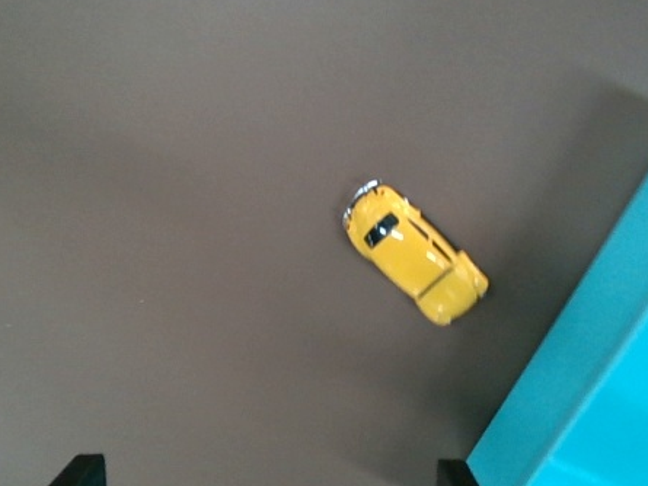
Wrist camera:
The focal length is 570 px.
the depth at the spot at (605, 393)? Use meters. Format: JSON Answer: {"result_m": 0.413}
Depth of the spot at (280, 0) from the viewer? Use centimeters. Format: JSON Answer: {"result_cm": 35.9}
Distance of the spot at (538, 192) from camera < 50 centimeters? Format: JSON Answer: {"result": true}
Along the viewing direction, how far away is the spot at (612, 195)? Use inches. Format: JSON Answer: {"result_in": 14.7}
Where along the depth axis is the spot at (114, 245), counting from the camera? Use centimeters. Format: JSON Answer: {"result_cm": 41.4}
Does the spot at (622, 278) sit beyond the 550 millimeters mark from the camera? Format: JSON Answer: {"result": false}
